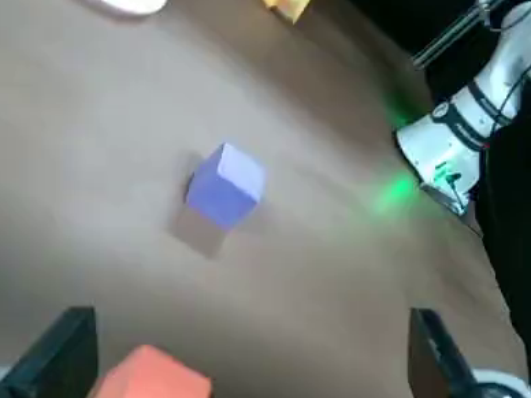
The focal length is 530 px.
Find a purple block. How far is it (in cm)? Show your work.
Position in the image: (225, 190)
Opposite edges: (207, 216), (248, 155)
Size in pixels = √((248 - 207)² + (216 - 155)²) = 73 px
True size ≈ 8.3 cm
Depth = focal length · true size / size in pixels = 530 · 8.3 / 73 = 60.3 cm
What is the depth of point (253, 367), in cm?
51.1
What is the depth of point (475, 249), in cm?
106.9
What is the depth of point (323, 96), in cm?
103.8
